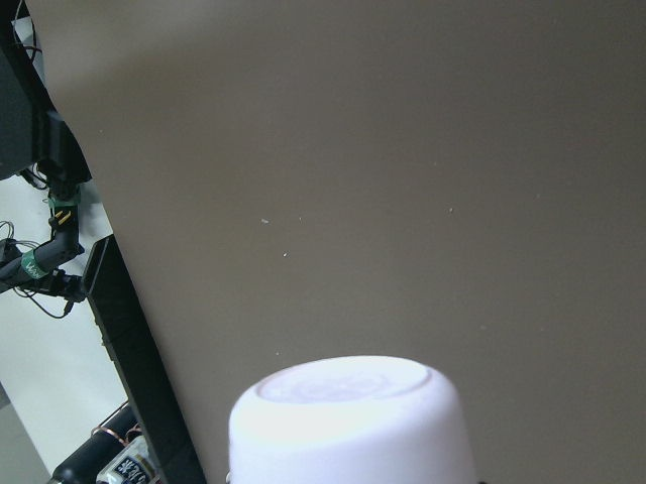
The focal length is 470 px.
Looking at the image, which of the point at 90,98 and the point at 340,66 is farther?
the point at 90,98

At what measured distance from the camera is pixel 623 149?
287 millimetres

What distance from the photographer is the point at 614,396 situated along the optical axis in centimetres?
35.4

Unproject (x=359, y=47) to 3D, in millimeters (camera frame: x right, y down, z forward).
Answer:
(25, -137, 327)

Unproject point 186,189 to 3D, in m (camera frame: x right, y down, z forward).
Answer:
(-0.130, -0.053, 0.446)

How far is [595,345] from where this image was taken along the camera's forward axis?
0.34 meters

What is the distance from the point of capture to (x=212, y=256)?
0.47 meters

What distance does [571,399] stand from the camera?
14.55 inches

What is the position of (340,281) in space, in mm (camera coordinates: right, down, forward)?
(15, 33, 416)

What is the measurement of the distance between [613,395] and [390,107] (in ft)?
0.90

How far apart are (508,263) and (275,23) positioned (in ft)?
0.81

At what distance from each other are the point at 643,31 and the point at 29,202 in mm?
789

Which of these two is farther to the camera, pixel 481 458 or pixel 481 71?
pixel 481 458

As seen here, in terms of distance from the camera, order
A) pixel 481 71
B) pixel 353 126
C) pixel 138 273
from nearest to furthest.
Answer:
pixel 481 71 < pixel 353 126 < pixel 138 273

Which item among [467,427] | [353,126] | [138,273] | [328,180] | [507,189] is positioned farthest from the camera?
[138,273]

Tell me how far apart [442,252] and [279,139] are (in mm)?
159

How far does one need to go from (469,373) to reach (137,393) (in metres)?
0.38

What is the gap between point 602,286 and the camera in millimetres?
325

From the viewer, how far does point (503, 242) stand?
1.121 ft

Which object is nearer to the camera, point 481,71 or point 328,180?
point 481,71

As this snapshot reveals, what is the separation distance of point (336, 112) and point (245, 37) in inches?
3.59

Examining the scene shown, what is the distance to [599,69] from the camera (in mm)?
276

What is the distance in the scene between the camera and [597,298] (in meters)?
0.33
